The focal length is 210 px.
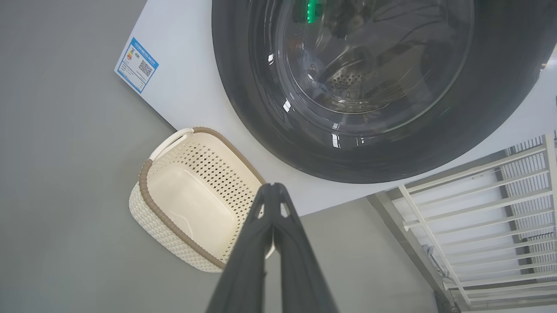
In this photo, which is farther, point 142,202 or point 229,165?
point 229,165

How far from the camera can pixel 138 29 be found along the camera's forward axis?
39.3 cm

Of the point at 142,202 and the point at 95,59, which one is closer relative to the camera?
the point at 142,202

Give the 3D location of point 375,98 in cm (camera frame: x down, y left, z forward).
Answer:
(-9.9, -18.2, 39.5)

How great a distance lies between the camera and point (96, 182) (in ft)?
1.228

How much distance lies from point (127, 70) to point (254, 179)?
0.374 meters

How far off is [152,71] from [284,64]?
0.920 feet

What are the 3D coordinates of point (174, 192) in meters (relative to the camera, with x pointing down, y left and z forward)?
(0.094, 0.239, 0.488)

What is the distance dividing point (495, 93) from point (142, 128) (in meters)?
0.657

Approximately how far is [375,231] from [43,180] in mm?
1468

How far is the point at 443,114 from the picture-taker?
0.335 meters

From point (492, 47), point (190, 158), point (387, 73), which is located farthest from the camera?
point (190, 158)

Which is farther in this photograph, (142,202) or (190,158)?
(190,158)

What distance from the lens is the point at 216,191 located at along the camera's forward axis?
559 millimetres

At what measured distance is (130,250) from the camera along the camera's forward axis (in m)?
0.369

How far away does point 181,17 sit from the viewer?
14.24 inches

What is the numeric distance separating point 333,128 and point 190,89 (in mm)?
308

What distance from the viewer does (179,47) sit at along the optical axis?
15.59 inches

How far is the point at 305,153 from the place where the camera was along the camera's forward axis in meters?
0.426

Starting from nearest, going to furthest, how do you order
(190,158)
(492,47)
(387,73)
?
1. (492,47)
2. (387,73)
3. (190,158)

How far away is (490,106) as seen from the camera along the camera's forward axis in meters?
0.301

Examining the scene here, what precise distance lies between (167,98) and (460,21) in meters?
0.538

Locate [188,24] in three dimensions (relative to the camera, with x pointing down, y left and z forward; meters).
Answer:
(-0.223, 0.158, 0.367)
